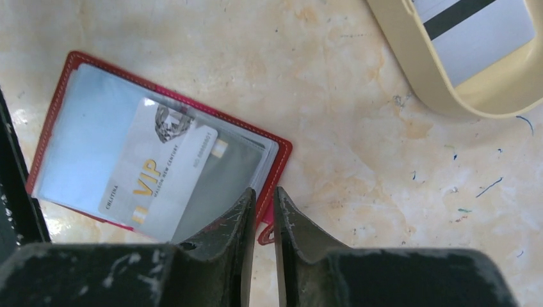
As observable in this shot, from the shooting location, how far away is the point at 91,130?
0.178 meters

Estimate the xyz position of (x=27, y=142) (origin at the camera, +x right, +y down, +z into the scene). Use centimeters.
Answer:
(-16.7, -0.8, 18.7)

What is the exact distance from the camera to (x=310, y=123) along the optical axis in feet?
0.642

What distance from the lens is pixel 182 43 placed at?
0.598ft

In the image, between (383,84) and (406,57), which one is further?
(383,84)

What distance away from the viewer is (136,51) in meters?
0.181

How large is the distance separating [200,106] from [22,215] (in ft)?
0.493

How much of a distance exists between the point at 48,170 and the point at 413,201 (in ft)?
0.845

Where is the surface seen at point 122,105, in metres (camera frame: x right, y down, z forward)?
(-0.096, -0.032, 0.178)

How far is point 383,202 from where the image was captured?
0.684 ft

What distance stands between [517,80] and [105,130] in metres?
0.290

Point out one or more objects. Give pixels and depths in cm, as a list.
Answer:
- tan dish [410,71]: 18.0 cm

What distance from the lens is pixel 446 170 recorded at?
0.207 meters

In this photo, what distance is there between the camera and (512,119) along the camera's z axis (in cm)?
20.4

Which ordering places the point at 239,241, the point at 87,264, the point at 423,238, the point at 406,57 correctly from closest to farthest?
the point at 87,264 → the point at 239,241 → the point at 406,57 → the point at 423,238

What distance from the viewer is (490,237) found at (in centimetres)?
21.9

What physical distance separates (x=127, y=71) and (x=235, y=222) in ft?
0.473

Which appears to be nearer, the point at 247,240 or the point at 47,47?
the point at 247,240
